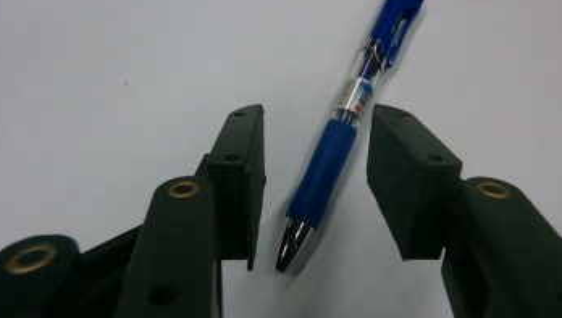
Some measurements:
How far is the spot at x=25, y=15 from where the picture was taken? 17.8 centimetres
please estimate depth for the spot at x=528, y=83 13.7 centimetres
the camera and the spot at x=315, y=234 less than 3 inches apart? no
